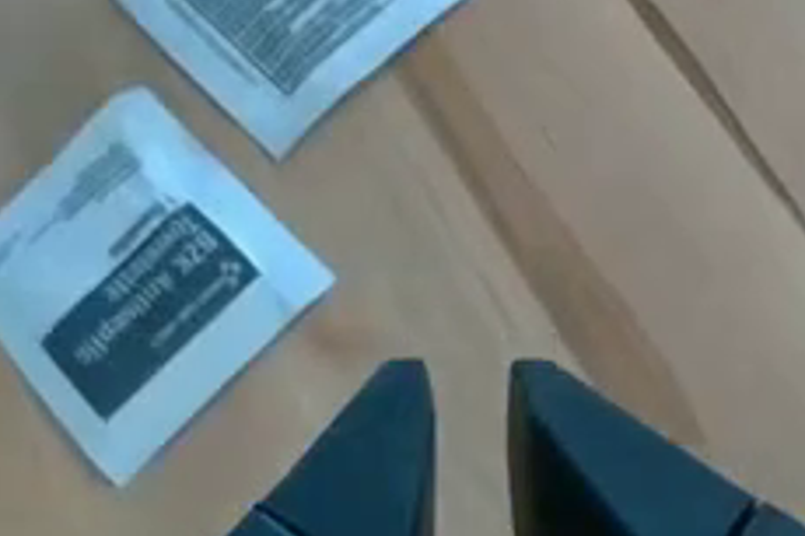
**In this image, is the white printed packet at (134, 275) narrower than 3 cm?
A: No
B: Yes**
A

